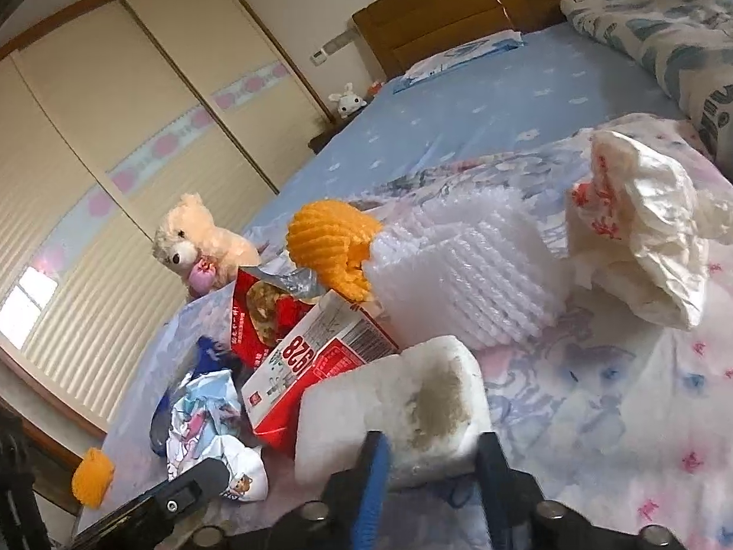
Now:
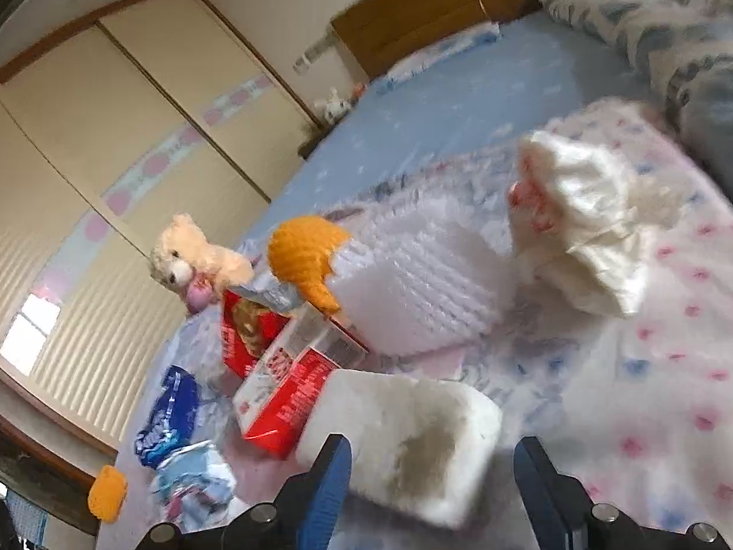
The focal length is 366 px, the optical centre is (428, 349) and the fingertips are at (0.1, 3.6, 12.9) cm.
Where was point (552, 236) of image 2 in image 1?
[614, 241]
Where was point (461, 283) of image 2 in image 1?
[517, 280]
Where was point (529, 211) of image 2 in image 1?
[597, 212]
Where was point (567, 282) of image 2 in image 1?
[627, 290]
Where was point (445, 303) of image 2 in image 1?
[499, 300]
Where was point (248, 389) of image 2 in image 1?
[259, 379]
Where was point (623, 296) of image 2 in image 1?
[690, 307]
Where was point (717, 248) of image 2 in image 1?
out of view
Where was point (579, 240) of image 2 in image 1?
[644, 246]
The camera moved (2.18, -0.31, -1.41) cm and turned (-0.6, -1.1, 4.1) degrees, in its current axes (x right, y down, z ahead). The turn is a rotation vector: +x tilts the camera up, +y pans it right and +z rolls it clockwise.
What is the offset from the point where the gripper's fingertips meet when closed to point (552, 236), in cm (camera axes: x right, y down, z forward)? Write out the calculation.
In image 1: (614, 241)
Lens distortion: too large to triangulate
Estimated depth ≈ 12.9 cm
Right of the camera ≈ 4.7 cm
Down from the camera ≈ -4.3 cm
From the fingertips = (right, down, depth) − fingertips = (4.7, -4.3, 12.9) − (0.1, 3.6, 12.9) = (4.6, -7.9, 0.0) cm
Between the fingers? no
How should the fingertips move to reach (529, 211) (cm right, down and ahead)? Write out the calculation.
In image 1: (597, 212)
Lens distortion: too large to triangulate
Estimated depth ≈ 13.2 cm
Right of the camera ≈ 4.0 cm
Down from the camera ≈ -5.4 cm
From the fingertips = (right, down, depth) − fingertips = (4.0, -5.4, 13.2) − (0.1, 3.6, 12.9) = (3.9, -9.0, 0.3) cm
Between the fingers? no
